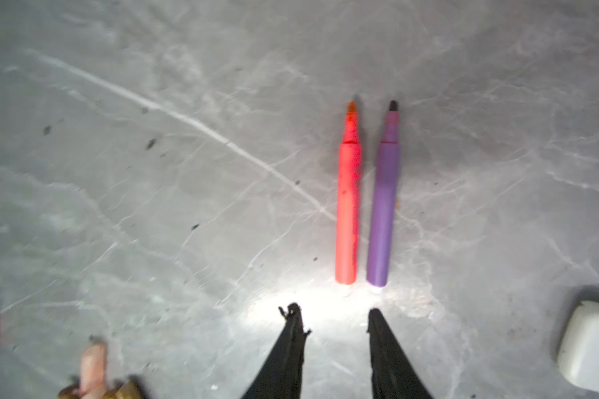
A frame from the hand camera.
Q1. In the image from the wrist camera, what shift lines the gripper up on the red pen near (347, 207) (centimetres)? Just the number. Positive means right and down.
A1. 1.1, -1.3

Q2. where's the purple pen near (383, 207) from the tool tip, lateral vertical and depth
Give it in centimetres. Just the number. Use signs: + is right and down and forward.
A2. 3.5, -1.4, 6.8

Q3. Project the fingertip-to-red pen near (347, 207) vector onto the approach axis: how long is it (centimetres)? Just the number.
A3. 7.0

